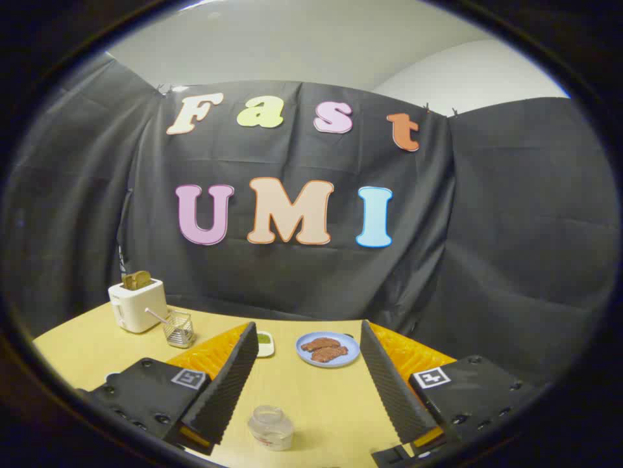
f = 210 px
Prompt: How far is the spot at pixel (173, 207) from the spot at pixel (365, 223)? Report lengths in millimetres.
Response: 906 millimetres

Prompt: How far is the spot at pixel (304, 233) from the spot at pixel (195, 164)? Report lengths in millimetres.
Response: 660 millimetres

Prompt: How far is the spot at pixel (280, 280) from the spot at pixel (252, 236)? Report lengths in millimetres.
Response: 245 millimetres

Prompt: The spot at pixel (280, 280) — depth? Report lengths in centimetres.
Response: 88.1 centimetres

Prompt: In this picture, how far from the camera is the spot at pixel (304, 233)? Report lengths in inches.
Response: 34.5 inches

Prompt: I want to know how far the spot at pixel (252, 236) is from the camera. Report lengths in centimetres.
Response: 87.2 centimetres

